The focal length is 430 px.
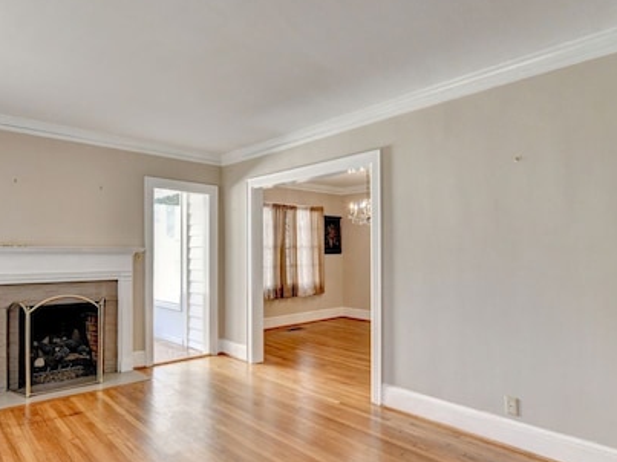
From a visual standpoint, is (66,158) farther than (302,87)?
Yes

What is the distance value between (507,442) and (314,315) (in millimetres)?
5080

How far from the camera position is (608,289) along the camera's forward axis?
2.79m

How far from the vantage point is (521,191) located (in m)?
3.13

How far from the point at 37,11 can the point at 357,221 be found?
16.4 feet

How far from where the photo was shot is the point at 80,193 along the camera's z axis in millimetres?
4116

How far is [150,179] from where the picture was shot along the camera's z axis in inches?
185

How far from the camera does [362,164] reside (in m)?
3.97

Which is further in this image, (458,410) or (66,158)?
(66,158)

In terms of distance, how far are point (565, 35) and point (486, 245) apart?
4.38ft

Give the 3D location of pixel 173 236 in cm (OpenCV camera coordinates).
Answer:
(-195, 8, 586)

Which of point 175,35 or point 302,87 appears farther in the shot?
point 302,87

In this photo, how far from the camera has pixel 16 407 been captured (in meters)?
3.15

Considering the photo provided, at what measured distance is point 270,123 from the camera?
4.19 metres

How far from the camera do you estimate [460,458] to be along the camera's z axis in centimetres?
283

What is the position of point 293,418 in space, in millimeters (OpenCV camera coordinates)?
(-138, 1490, 3312)

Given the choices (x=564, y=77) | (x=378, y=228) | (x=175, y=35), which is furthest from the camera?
(x=378, y=228)

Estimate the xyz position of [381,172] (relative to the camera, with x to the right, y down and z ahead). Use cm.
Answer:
(59, -49, 382)

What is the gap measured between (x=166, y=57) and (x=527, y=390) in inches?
127

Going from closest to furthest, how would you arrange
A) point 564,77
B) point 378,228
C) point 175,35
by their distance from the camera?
point 175,35 → point 564,77 → point 378,228

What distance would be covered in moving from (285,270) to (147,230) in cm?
319

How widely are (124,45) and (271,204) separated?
4879 millimetres

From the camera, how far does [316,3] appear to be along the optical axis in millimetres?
2289
